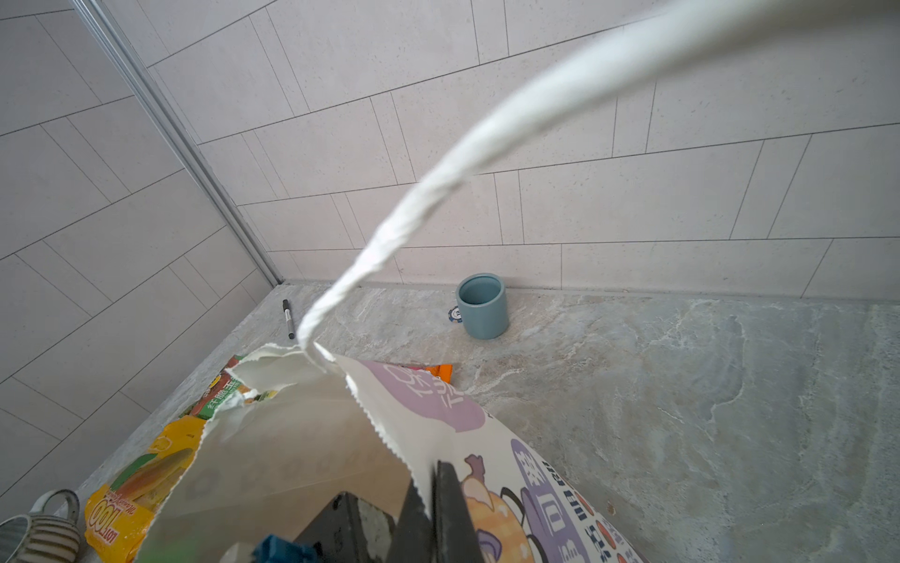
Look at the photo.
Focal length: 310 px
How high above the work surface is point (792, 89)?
Its height is 239 mm.

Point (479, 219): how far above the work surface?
Its height is 118 mm.

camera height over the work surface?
It's 381 mm up.

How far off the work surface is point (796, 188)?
It's 137 mm up.

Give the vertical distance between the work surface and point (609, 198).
Its height is 138 mm.

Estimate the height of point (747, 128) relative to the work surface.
It's 208 mm up.

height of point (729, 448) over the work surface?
It's 0 mm up.

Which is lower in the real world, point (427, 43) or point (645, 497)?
Point (645, 497) is lower.

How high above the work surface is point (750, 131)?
It's 204 mm up.

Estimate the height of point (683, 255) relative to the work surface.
It's 48 mm up.

